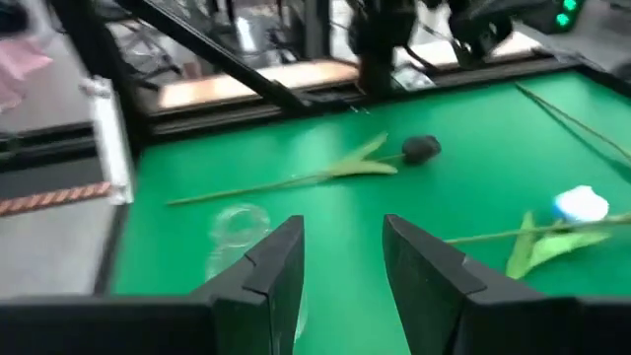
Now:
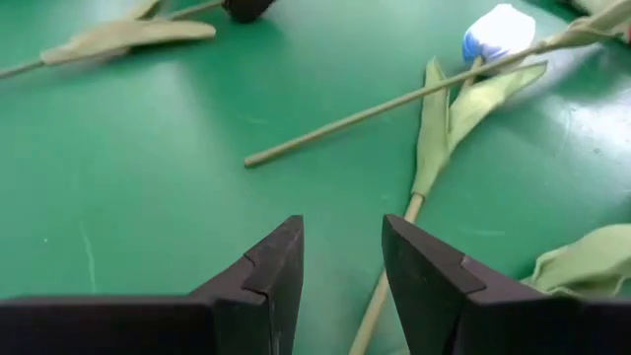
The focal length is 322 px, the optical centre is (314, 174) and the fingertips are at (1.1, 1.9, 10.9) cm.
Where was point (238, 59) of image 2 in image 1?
[405, 187]
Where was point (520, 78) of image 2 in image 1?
[587, 237]
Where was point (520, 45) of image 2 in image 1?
[593, 217]
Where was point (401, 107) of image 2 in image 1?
[502, 239]
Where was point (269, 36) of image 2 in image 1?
[426, 177]
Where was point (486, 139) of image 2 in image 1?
[556, 270]
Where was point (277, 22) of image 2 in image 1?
[431, 167]
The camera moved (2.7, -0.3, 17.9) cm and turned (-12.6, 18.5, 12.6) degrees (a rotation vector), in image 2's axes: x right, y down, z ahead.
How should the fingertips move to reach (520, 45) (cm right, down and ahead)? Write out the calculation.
In image 1: (593, 217)
Lens distortion: small
With the camera's turn undone = (593, 217) rotated by (12.6, -18.5, -12.6) degrees = (444, 103)
Parallax in x = 444 - 520 = -76 px
Pixels from centre = 444 - 314 = 130 px
Depth = (focal length * move right - pixels from centre * move ahead) / parallax = (322 * 2.7 - 130 * 17.9) / (-76) = (869.4 - 2327) / (-76) = -1457.6 / (-76) = 19.2 cm
Right of the camera ≈ 12.4 cm
Down from the camera ≈ -7.8 cm
From the fingertips = (right, down, depth) - fingertips = (12.4, -7.8, 19.2) - (1.1, 1.9, 10.9) = (11.3, -9.7, 8.3) cm
If I closed now, would that point be between the fingertips? no
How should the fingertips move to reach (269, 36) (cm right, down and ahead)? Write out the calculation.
In image 1: (426, 177)
Lens distortion: small
With the camera's turn undone = (426, 177) rotated by (12.6, -18.5, -12.6) degrees = (310, 94)
Parallax in y = 94 - 36 = 58 px
Pixels from centre = 94 - 174 = -80 px
Depth = (focal length * move down - pixels from centre * move ahead) / parallax = (322 * (-0.3) - (-80) * 17.9) / 58 = (-96.6 - (-1432)) / 58 = 1335.4 / 58 = 23.0 cm
Right of the camera = (x - centre x) * depth / focal length = (269 - 314) * 23.0 / 322 = -3.2 cm
Down from the camera = (y - centre y) * depth / focal length = (36 - 174) * 23.0 / 322 = -9.9 cm
From the fingertips = (right, down, depth) - fingertips = (-3.2, -9.9, 23.0) - (1.1, 1.9, 10.9) = (-4.3, -11.8, 12.1) cm
If I closed now, would that point be between the fingertips? no
